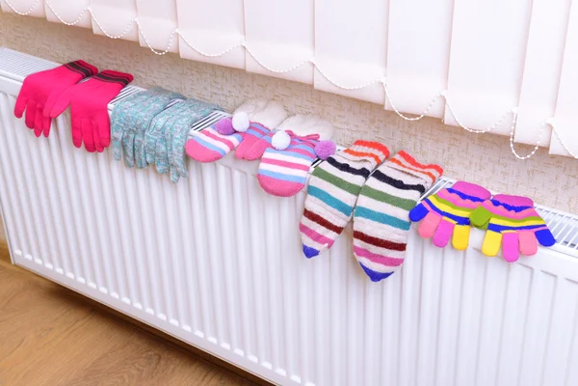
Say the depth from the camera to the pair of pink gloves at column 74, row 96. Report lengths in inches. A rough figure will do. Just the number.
88

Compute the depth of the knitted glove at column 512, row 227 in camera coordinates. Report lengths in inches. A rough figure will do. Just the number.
72

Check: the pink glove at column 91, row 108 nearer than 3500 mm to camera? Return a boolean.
true

